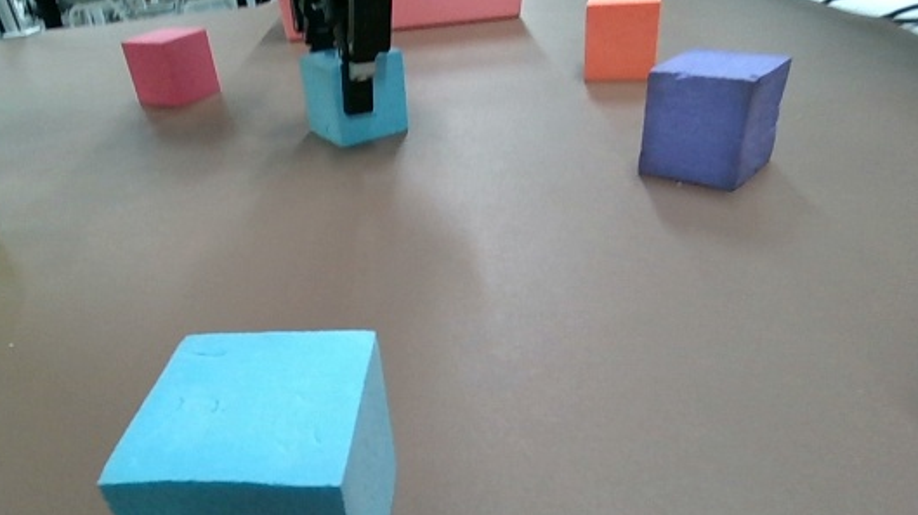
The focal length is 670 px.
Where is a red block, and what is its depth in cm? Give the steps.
Pixel: (172, 68)
Edges: (131, 77), (212, 57)
Size in the image = sqrt((212 - 131)^2 + (77 - 57)^2) = 83 px
True size: about 8.4 cm
Depth = focal length * true size / size in the image = 670 * 8.4 / 83 = 67.8 cm
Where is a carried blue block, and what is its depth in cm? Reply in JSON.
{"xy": [387, 120], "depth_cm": 52.4}
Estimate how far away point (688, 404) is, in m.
0.245
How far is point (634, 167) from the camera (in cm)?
43.2
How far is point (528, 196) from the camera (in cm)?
40.9
